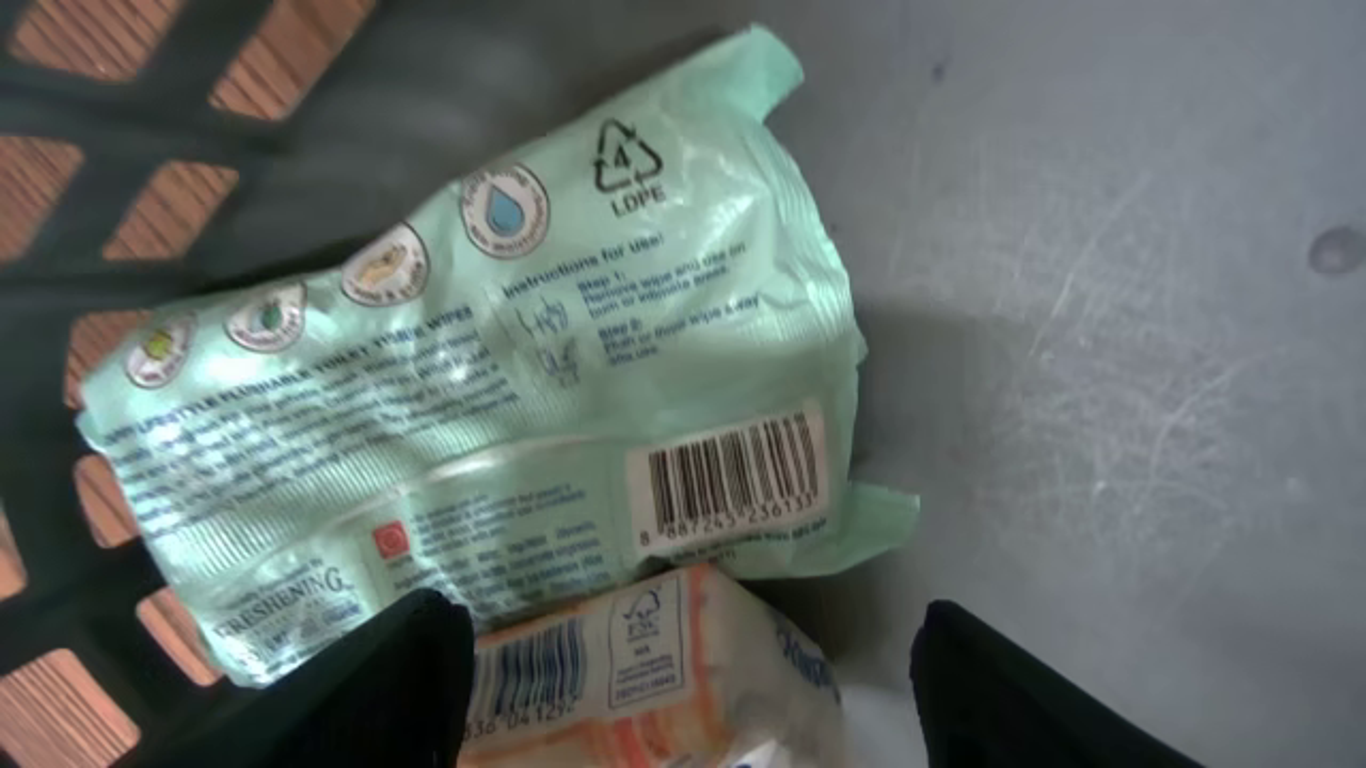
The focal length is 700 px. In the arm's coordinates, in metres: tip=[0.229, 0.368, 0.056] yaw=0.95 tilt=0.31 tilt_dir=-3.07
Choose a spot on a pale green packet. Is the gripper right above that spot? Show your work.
Pale green packet: at (504, 412)
Where the gripper would land: (679, 631)
Error right in the picture: about -0.028 m
Error up in the picture: about 0.027 m
Picture right, in the arm's axes = (cos(yaw), sin(yaw)) = (cos(0.95), sin(0.95)) = (0.582, 0.813)
Picture up, in the arm's axes = (-sin(yaw), cos(yaw)) = (-0.813, 0.582)
Move = error right * picture right + error up * picture up = -0.028 * (0.582, 0.813) + 0.027 * (-0.813, 0.582) = (-0.038, -0.007) m
New position = tip + move = (0.229, 0.368) + (-0.038, -0.007) = (0.191, 0.361) m
Length of the move = sqrt((-0.038)^2 + (-0.007)^2) = 0.039 m
Lined up (within 0.02 m)? 0.039 >= 0.02, so no
